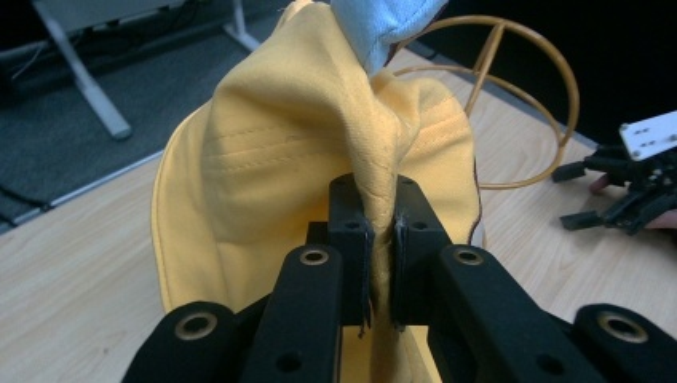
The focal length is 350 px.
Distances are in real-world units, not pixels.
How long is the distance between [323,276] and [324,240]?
2.2cm

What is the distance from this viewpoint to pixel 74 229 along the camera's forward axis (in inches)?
15.80

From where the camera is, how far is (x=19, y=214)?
42.91 inches

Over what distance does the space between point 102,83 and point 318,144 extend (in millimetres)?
1767

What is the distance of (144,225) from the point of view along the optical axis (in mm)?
409

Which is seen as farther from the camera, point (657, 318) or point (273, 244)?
point (657, 318)

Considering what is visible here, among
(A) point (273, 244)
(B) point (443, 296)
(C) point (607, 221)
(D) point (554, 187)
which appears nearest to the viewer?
(B) point (443, 296)

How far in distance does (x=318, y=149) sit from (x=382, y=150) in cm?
4.2

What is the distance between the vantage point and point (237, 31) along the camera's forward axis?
1.722 m

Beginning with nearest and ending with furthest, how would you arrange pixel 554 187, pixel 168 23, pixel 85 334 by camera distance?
pixel 85 334 < pixel 554 187 < pixel 168 23

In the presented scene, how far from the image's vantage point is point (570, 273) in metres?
0.407

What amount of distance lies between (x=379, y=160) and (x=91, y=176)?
1401 millimetres

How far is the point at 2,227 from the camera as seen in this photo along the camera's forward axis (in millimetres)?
1050

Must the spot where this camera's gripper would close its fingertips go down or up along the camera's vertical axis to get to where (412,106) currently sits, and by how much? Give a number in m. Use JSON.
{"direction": "up", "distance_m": 0.040}

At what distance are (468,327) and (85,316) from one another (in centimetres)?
40.9

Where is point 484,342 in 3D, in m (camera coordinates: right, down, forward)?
(0.023, 0.023, 0.053)

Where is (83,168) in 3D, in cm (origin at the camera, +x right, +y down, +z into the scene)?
(-89.7, -8.3, 121.0)

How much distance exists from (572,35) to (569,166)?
92.0cm

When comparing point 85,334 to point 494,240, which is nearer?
point 85,334

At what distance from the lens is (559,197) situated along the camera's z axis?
1.572 ft

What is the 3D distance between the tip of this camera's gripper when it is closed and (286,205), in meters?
0.039

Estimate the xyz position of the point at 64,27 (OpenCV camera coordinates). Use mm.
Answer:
(-1016, -609, 1275)

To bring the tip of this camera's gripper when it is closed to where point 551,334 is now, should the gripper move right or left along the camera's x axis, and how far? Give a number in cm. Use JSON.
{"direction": "right", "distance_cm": 2.3}

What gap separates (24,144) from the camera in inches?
49.79

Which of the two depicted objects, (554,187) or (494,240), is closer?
(494,240)

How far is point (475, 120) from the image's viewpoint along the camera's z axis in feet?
1.884

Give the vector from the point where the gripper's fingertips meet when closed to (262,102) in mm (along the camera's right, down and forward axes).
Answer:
(-36, -38, 7)
